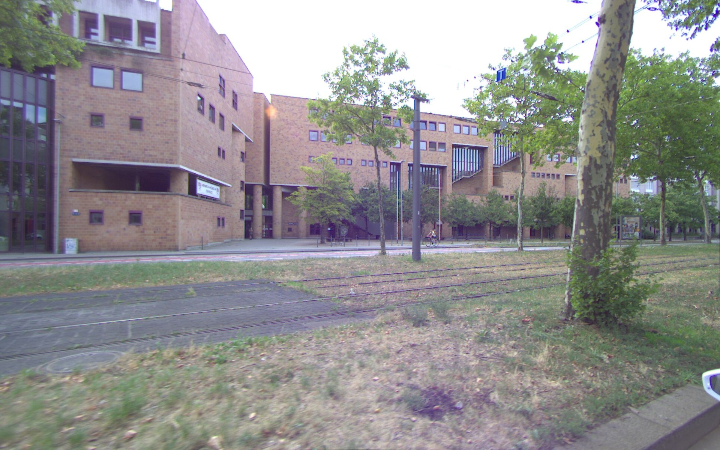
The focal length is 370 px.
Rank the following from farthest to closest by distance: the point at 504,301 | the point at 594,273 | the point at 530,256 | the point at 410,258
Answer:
the point at 530,256
the point at 410,258
the point at 504,301
the point at 594,273

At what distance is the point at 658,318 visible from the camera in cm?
500

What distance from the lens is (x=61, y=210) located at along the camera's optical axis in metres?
25.4

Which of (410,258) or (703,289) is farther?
(410,258)

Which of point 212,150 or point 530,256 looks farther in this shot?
point 212,150

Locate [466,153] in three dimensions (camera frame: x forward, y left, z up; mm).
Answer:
(69225, -19425, 13427)

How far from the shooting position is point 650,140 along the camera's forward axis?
109 ft

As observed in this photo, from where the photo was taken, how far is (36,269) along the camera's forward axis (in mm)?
10159

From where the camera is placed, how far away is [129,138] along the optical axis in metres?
26.7

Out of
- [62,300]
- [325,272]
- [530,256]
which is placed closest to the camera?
[62,300]

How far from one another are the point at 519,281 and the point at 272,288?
655 centimetres

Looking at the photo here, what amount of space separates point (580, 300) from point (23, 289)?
1121 cm

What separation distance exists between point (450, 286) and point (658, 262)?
40.8ft

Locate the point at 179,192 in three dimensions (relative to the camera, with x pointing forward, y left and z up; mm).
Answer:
(28213, 14004, 2567)

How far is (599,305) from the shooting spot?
4602 mm

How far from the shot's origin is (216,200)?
118ft

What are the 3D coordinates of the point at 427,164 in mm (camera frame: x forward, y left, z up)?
(66704, -11757, 11070)

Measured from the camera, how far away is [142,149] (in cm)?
2695

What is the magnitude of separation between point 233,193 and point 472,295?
39.2 m

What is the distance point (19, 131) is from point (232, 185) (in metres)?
19.8

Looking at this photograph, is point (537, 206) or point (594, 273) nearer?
point (594, 273)

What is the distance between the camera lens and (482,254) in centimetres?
1837

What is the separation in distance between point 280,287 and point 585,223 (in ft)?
21.4
